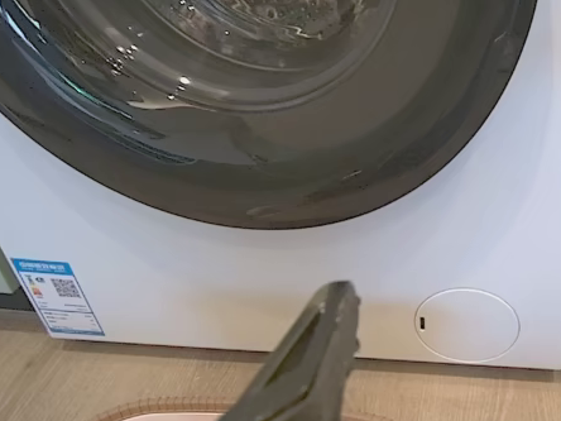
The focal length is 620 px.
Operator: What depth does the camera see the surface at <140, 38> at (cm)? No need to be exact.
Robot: 58 cm
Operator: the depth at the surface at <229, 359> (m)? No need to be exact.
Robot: 0.80 m
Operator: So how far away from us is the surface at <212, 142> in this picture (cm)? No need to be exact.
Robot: 58 cm
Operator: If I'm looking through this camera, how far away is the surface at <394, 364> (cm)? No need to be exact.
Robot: 74 cm
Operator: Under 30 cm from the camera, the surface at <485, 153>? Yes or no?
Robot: No
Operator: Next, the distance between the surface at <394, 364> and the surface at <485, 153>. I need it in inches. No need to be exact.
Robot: 13 in
